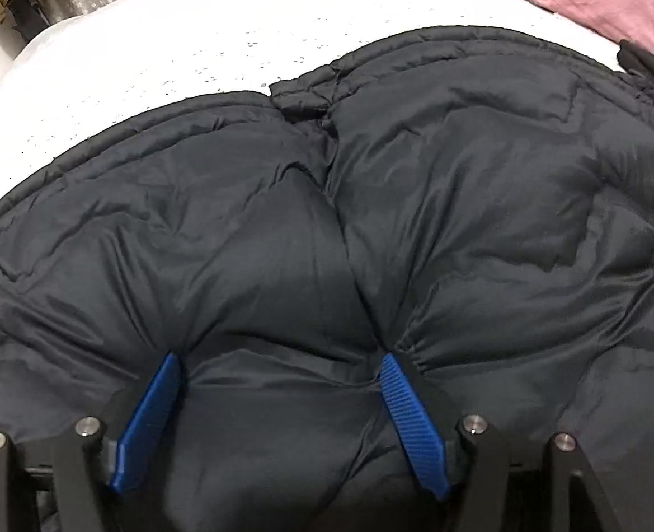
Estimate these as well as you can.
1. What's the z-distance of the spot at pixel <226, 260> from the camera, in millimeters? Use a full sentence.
Relative to the camera, the spot at pixel <226, 260> sits at a depth of 122 millimeters.
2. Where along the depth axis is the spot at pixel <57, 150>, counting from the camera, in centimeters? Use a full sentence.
The spot at pixel <57, 150> appears at a camera distance of 27.0 centimeters.
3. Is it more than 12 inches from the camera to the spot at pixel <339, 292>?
No
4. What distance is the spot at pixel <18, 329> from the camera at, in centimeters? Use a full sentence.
The camera is separated from the spot at pixel <18, 329> by 11.0 centimeters.
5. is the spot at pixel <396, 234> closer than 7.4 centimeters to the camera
No
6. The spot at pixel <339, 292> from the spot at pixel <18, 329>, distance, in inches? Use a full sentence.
Going straight from the spot at pixel <339, 292> to the spot at pixel <18, 329> covers 5.8 inches.
